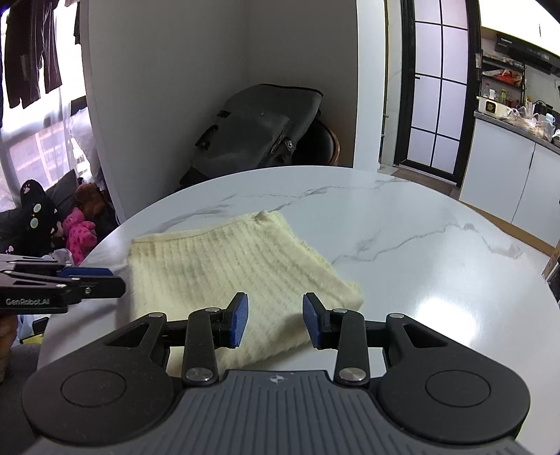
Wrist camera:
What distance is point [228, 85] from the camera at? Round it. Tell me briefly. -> Estimated at 86 cm.
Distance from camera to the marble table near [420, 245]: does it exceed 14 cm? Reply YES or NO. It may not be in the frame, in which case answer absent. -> YES
